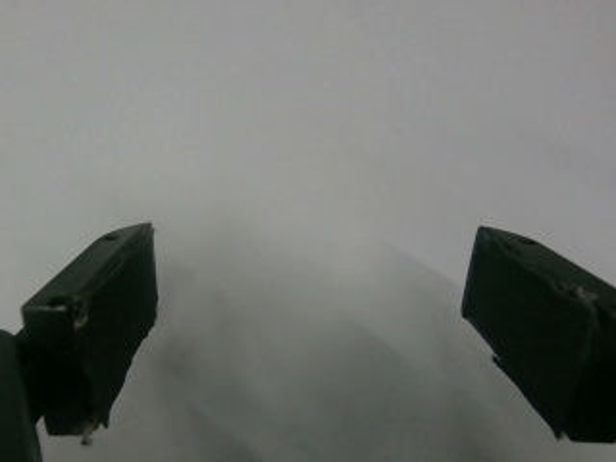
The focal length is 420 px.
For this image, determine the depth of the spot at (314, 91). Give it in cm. 20
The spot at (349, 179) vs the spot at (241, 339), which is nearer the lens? spot at (241, 339)
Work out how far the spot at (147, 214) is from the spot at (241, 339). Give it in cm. 6
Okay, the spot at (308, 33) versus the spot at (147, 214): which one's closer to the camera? spot at (147, 214)
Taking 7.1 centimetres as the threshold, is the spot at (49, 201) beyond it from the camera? yes
